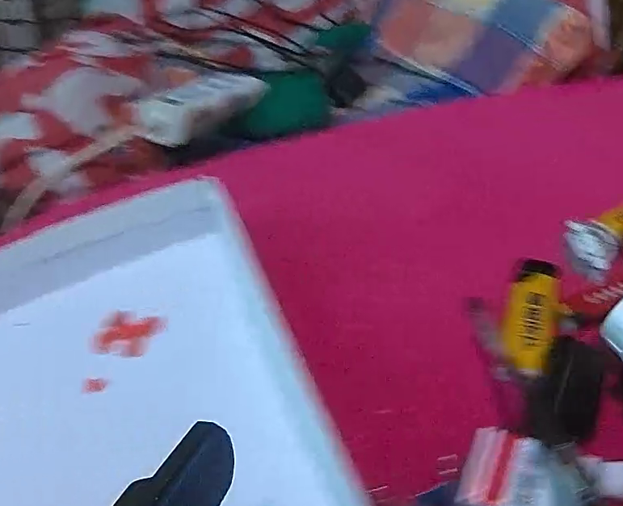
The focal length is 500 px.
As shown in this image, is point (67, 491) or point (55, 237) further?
point (55, 237)

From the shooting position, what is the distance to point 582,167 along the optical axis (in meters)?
0.34

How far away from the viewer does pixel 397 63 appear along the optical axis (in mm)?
567

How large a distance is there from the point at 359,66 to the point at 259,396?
1.649 feet

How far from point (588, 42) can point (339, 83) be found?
10.68 inches

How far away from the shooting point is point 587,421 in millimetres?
170

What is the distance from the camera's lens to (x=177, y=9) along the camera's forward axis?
2.113ft

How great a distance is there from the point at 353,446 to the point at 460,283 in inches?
4.39

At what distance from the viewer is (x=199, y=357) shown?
9.60 inches

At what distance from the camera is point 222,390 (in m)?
0.23

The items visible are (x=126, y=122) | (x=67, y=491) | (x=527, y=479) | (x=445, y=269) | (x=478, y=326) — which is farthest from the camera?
(x=126, y=122)

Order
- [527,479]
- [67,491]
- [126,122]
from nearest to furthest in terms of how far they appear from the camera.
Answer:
[527,479], [67,491], [126,122]

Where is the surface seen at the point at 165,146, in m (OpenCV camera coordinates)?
(-0.131, -0.093, 0.416)

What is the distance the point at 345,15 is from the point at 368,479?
2.248 ft

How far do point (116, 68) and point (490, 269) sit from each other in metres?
0.42

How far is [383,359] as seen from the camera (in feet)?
0.76

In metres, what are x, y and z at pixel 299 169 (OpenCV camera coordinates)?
(-0.010, -0.061, 0.363)

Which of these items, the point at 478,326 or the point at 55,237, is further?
the point at 55,237

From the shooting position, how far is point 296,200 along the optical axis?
1.101 feet

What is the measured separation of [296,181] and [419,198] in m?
0.09

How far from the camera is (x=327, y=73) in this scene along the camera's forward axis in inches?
21.28

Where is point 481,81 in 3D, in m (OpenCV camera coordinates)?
(0.166, -0.181, 0.468)

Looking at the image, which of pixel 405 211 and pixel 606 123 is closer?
pixel 405 211
